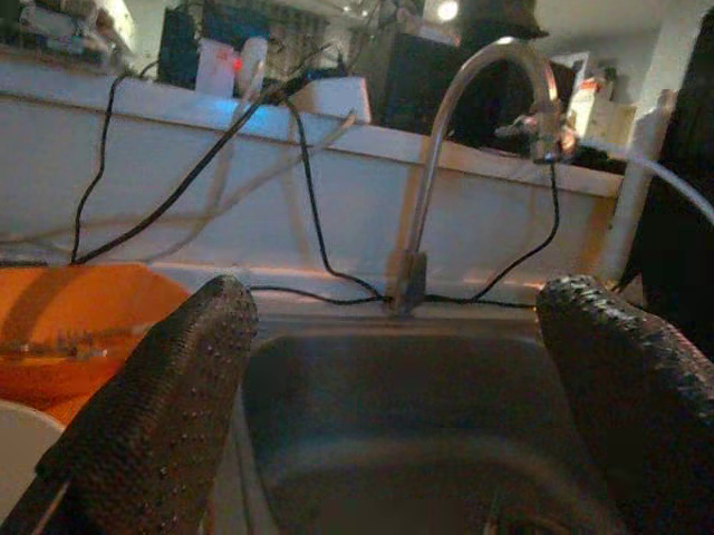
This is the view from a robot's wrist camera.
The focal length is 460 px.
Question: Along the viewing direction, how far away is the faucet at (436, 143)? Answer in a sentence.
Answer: The camera's distance to the faucet at (436, 143) comes out to 0.548 m.

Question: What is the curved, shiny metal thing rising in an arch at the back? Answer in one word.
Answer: Faucet

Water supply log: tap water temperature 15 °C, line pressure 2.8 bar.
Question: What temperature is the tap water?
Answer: The tap water is at 15 °C.

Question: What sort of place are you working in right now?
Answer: Indoors, at a sink

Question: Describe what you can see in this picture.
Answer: Two dark, textured gripper fingers reach over a metal sink with an arched faucet, with an orange container to the left and black cables running along the pale wall behind.

